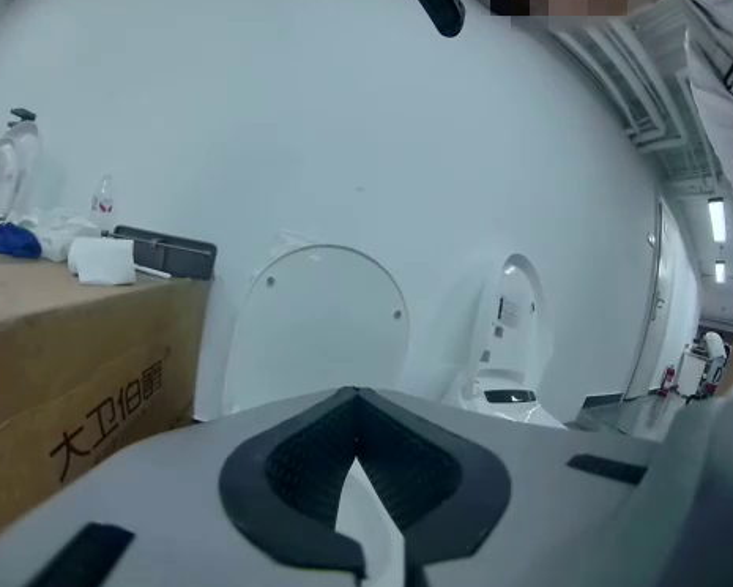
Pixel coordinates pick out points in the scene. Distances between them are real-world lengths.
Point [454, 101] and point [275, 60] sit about 28.7 inches from each other.
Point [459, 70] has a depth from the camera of 29.6 inches.
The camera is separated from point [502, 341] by 32.4 inches.
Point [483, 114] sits 31.5 inches from the camera.
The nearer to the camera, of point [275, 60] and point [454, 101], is point [275, 60].
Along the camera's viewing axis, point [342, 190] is 28.6 inches out.
